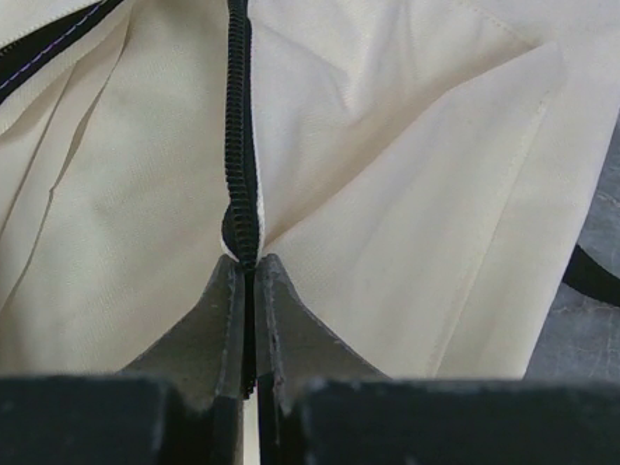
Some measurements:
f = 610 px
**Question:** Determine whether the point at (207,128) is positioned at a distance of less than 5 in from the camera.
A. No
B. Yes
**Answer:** A. No

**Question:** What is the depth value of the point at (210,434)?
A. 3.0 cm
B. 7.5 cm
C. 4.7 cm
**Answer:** C. 4.7 cm

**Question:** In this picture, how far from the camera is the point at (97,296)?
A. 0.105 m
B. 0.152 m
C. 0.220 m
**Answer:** C. 0.220 m

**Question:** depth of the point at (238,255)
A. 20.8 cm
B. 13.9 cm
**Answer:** B. 13.9 cm

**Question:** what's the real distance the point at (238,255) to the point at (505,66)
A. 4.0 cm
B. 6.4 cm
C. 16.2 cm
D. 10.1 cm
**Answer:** C. 16.2 cm

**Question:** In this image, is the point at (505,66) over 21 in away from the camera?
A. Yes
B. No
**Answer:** B. No

